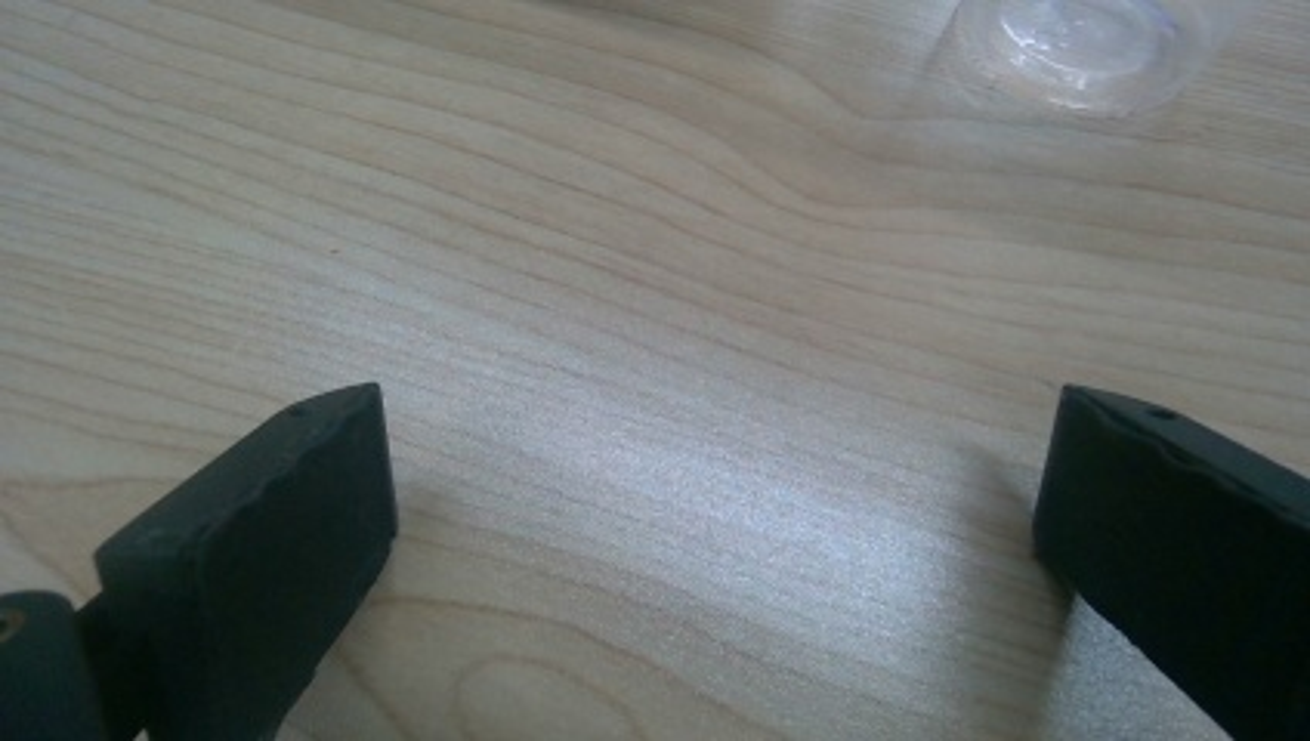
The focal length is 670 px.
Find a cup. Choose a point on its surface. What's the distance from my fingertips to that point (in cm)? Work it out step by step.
Where the fingertips would meet: pixel (706, 421), depth: about 11.2 cm
Cup: pixel (1098, 57), depth: about 14.1 cm
Forward = object depth - fingertip depth = 14.1 - 11.2 = 2.9 cm
Right of the fingertips: about 8.5 cm
Down from the fingertips: about -7.5 cm
Total distance = sqrt(forward^2 + right^2 + down^2) = sqrt(2.9^2 + 8.5^2 + (-7.5)^2) = 11.7 cm
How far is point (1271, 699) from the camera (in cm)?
6.0
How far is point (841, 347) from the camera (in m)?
0.111
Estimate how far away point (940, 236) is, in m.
0.121
